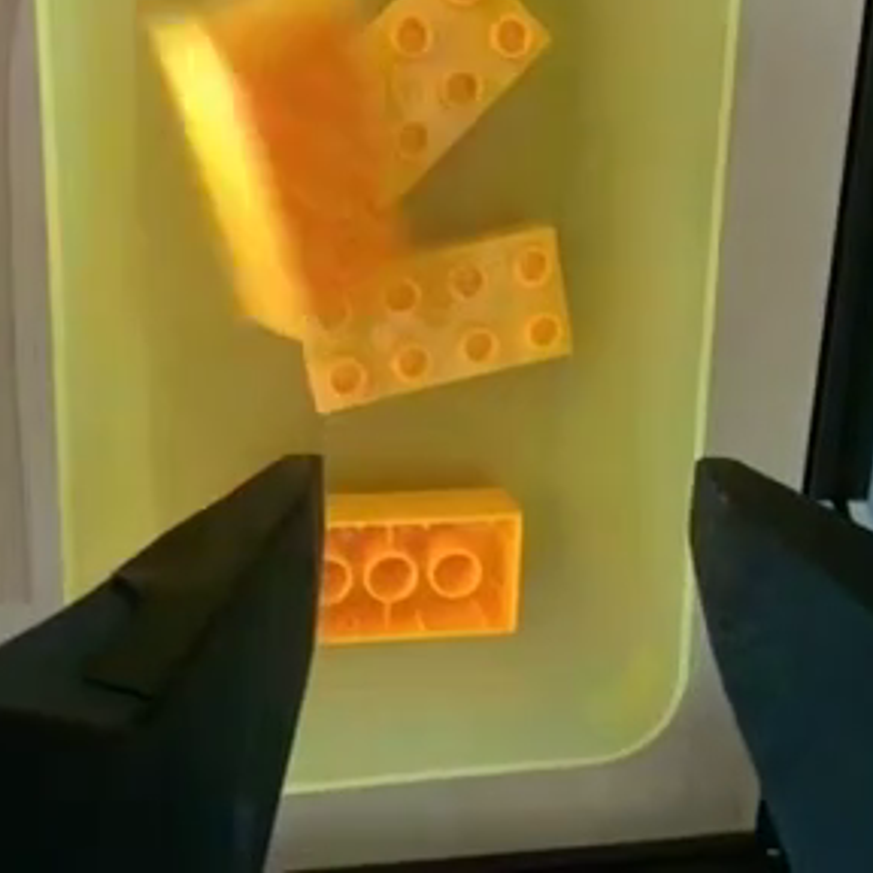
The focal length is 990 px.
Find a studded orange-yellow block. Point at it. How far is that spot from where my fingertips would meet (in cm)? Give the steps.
Where the fingertips would meet: at (525, 508), depth ≈ 11.0 cm
Studded orange-yellow block: at (459, 34), depth ≈ 22.1 cm
Ahead = object depth - fingertip depth = 22.1 - 11.0 = 11.1 cm
Right of the fingertips ≈ -0.4 cm
Down from the fingertips ≈ -8.7 cm
Total distance = √(ahead² + right² + down²) = √(11.1² + (-0.4)² + (-8.7)²) = 14.1 cm
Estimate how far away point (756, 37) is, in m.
0.262
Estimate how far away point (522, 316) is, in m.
0.240
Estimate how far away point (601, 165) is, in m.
0.250
